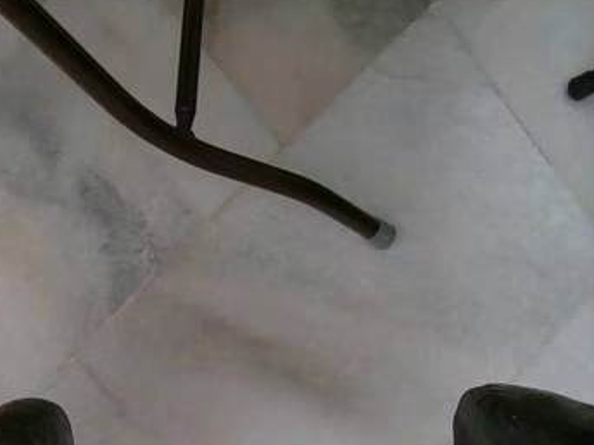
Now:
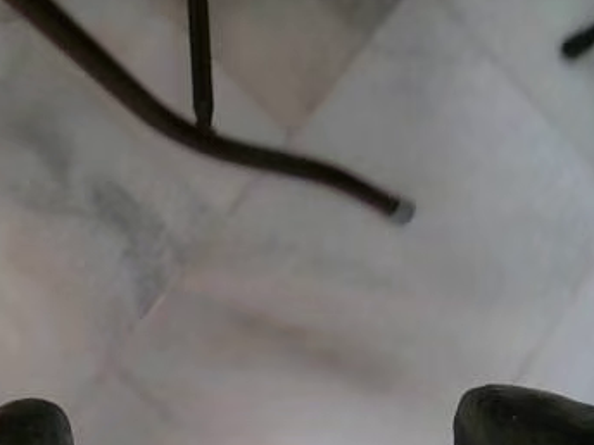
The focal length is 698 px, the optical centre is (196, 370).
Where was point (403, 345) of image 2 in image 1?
[368, 370]
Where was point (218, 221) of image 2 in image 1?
[199, 226]
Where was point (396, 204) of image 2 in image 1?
[377, 228]
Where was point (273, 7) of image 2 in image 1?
[282, 18]
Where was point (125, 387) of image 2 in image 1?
[86, 380]
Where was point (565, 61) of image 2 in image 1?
[570, 101]
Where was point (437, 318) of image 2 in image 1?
[406, 346]
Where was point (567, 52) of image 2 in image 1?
[572, 92]
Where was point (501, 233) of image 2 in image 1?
[482, 268]
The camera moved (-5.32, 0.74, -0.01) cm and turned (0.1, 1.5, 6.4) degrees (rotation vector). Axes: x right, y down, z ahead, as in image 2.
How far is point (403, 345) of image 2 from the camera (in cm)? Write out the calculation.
Match in image 1: (368, 370)
Lens distortion: small
Corrected for the turn = (368, 370) rotated by (-0.1, -1.5, -6.4) degrees = (348, 353)
Shift in x = 348 - 403 = -55 px
Pixels from centre = 348 - 196 = 152 px
Depth = (focal length * move right - pixels from centre * move ahead) / shift = (698 * (-5.32) - 152 * (-0.01)) / (-55) = (-3713.36 - (-1.52)) / (-55) = -3711.84 / (-55) = 67.5 cm
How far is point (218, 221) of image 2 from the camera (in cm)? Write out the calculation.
Match in image 1: (199, 226)
Lens distortion: small
Corrected for the turn = (199, 226) rotated by (-0.1, -1.5, -6.4) degrees = (165, 229)
Shift in x = 165 - 218 = -53 px
Pixels from centre = 165 - 196 = -31 px
Depth = (focal length * move right - pixels from centre * move ahead) / shift = (698 * (-5.32) - (-31) * (-0.01)) / (-53) = (-3713.36 - 0.31) / (-53) = -3713.67 / (-53) = 70.1 cm
